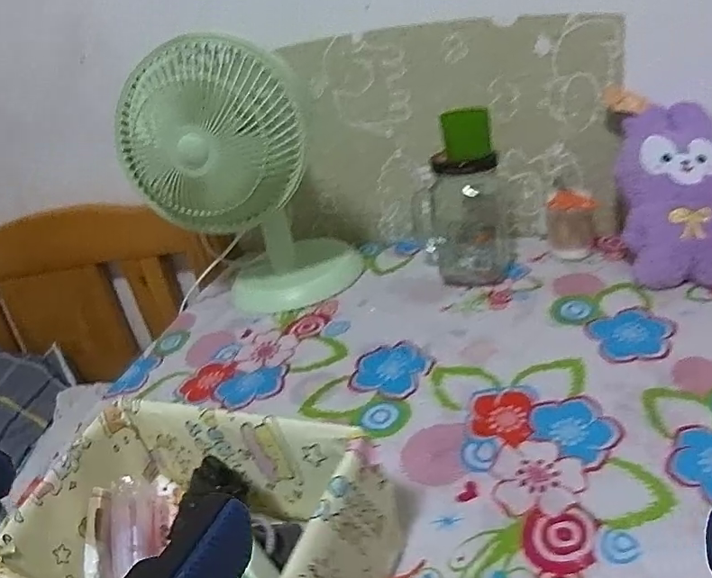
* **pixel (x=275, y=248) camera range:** 0.673 metres
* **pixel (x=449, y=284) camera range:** 0.608 metres
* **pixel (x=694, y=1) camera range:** 0.487 metres
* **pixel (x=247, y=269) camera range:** 0.718 metres
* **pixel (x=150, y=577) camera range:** 0.084 metres
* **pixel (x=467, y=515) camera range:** 0.326 metres
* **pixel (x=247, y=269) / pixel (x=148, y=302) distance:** 0.308 metres
